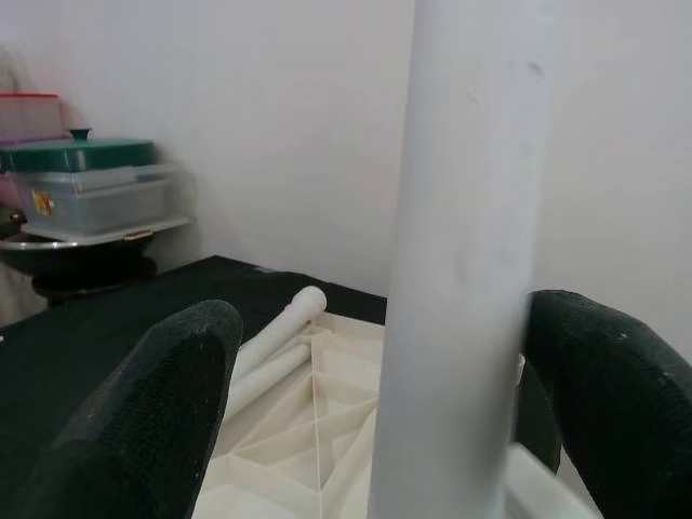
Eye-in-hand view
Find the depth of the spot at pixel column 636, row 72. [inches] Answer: Looks like 24 inches.
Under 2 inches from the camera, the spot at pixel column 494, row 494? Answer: no
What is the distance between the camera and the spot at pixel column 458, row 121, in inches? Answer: Somewhere near 3 inches.
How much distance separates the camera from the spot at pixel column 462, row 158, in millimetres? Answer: Roughly 86 millimetres.
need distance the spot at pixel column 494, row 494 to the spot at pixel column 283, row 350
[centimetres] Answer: About 53 centimetres.
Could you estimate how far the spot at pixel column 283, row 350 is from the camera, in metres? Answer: 0.60 metres from the camera.
